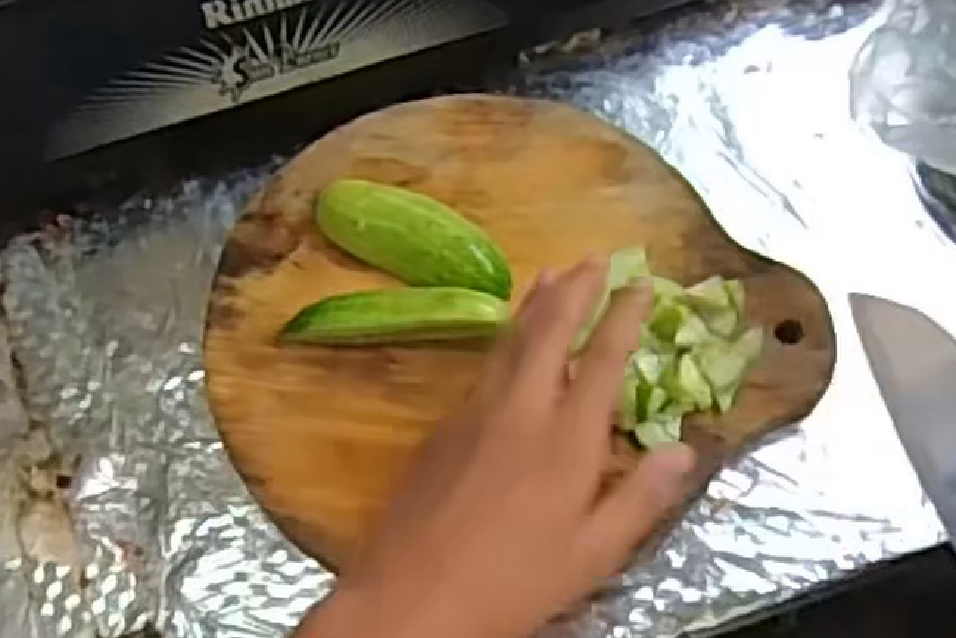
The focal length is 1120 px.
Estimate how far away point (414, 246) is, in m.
0.50
